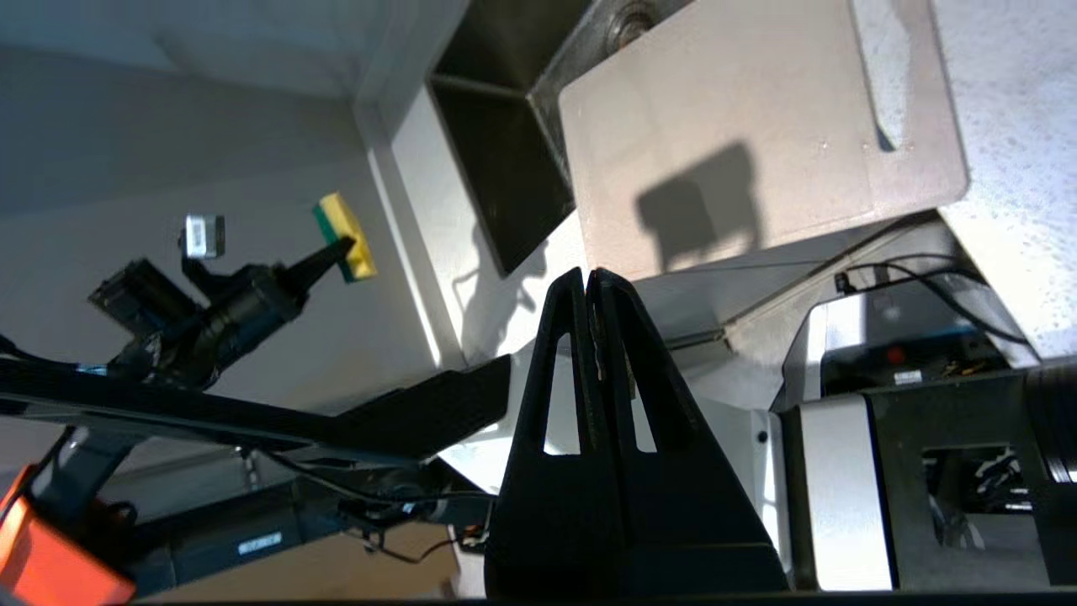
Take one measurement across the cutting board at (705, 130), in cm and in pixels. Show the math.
Physical size ~ 39.3 cm
Edge pixels: (568, 163), (944, 75)
Size in pixels = sqrt((944 - 568)**2 + (163 - 75)**2) = 386 px
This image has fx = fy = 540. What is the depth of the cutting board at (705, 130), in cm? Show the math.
Depth = focal length * physical size / size in pixels = 540 * 39.3 / 386 = 55.0 cm
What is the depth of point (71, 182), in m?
0.696
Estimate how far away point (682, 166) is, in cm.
57.8
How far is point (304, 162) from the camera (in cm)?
95.5
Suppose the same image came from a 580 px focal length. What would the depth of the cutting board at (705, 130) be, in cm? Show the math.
Depth = focal length * physical size / size in pixels = 580 * 39.3 / 386 = 59.1 cm
